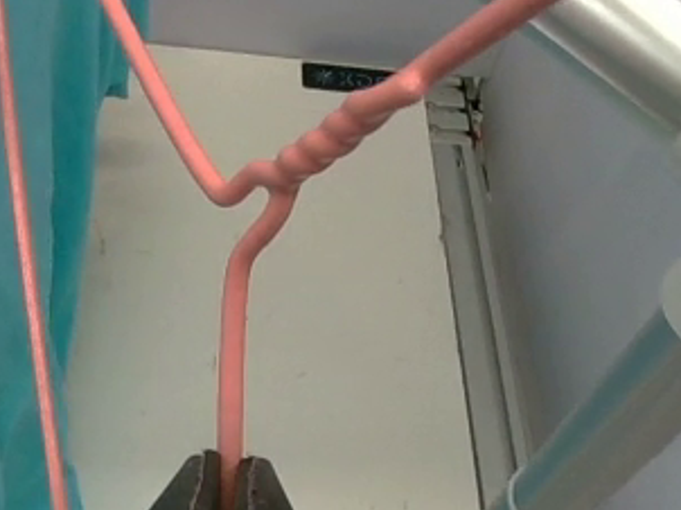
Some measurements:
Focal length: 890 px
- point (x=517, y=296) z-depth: 0.756 m
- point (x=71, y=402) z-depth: 0.596 m
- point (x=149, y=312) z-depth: 0.653 m
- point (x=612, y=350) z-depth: 0.605 m
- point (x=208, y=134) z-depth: 0.768 m
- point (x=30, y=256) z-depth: 0.381 m
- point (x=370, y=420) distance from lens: 0.637 m
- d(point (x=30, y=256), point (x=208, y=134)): 0.401 m
